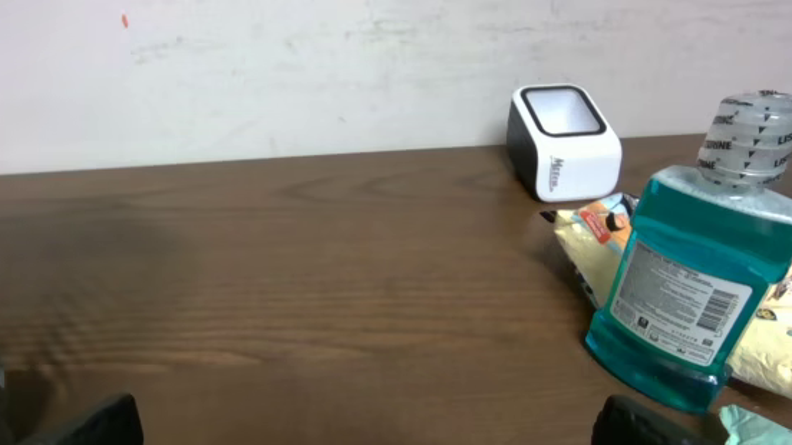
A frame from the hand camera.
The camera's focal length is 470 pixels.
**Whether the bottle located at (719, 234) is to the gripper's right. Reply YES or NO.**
YES

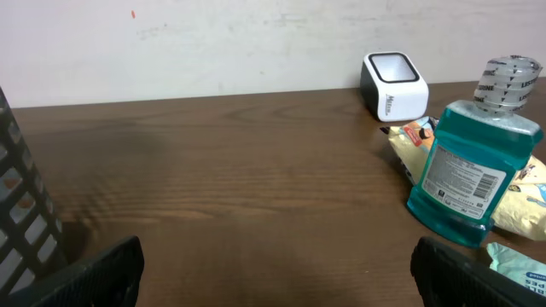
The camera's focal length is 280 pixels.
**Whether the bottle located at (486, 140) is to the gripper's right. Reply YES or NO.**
YES

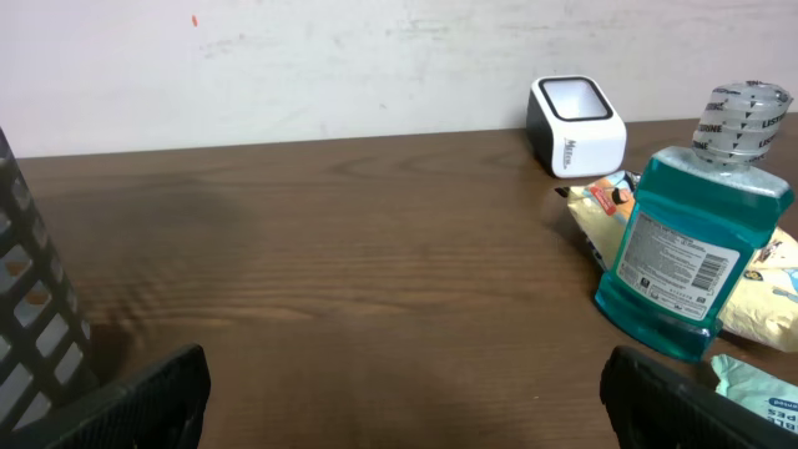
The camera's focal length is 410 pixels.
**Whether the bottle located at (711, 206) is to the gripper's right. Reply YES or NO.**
YES

